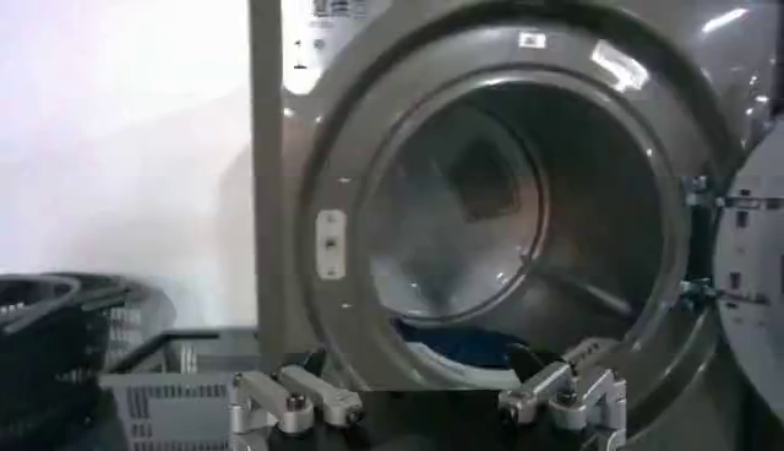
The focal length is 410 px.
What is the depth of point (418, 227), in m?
0.081
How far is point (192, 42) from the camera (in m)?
0.078
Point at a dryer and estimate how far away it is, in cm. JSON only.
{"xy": [516, 163], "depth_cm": 7.8}
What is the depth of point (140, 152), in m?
0.079
